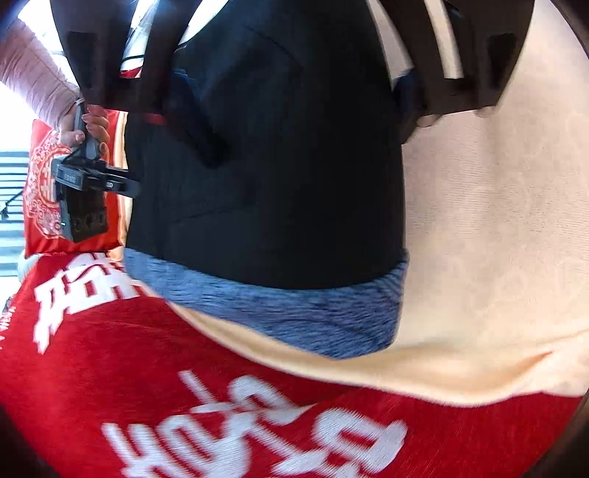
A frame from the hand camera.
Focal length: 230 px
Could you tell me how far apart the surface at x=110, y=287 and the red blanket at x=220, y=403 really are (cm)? 28.2 centimetres
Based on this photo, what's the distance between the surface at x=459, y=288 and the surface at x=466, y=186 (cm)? 5.9 centimetres
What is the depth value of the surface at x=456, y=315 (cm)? 10.4 centimetres
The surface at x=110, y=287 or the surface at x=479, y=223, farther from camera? the surface at x=110, y=287
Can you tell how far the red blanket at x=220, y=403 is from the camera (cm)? 11.4 centimetres
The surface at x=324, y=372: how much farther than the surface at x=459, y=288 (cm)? 3.1 centimetres
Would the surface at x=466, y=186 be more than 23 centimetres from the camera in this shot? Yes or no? no
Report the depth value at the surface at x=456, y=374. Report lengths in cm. 9.4 centimetres
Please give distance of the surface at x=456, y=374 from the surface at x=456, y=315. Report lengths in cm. 4.2 centimetres
